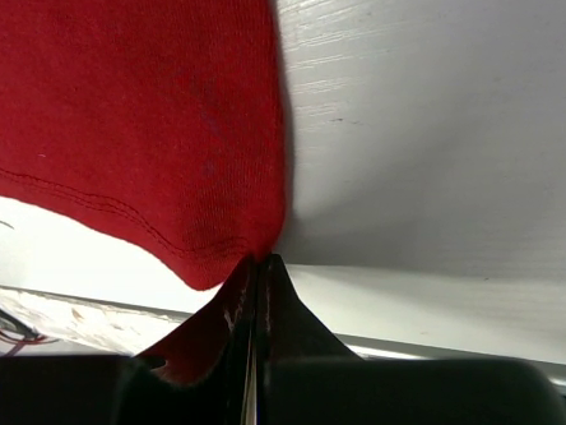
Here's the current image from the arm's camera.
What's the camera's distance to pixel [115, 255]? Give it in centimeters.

21.4

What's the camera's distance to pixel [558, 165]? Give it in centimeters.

8.4

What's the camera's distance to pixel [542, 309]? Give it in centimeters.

12.1

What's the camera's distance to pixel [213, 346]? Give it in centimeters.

8.3

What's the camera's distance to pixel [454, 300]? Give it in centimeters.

13.3

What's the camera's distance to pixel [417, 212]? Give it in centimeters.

10.9

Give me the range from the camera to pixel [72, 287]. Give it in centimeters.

29.3

